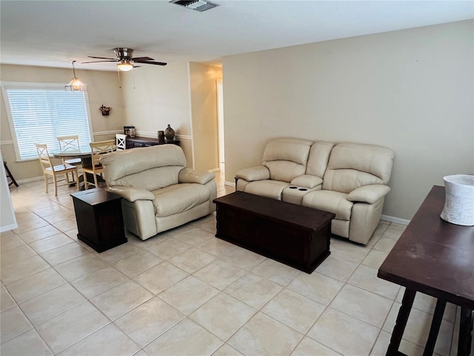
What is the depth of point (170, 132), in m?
6.146
